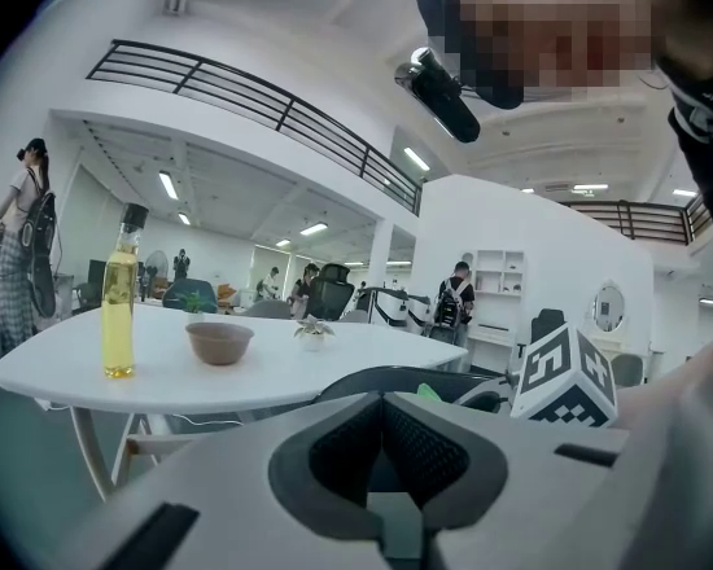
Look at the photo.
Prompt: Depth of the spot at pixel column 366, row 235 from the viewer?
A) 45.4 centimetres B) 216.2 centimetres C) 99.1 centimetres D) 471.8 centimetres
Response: D

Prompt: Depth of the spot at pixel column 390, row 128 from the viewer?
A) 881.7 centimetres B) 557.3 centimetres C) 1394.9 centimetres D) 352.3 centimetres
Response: D

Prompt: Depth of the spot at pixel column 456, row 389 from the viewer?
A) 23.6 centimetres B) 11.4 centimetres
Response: A

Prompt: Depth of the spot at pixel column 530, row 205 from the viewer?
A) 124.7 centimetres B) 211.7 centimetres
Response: B

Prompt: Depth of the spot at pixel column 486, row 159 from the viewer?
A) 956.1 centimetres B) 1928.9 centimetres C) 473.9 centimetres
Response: C

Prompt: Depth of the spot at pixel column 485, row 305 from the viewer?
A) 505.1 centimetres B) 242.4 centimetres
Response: B

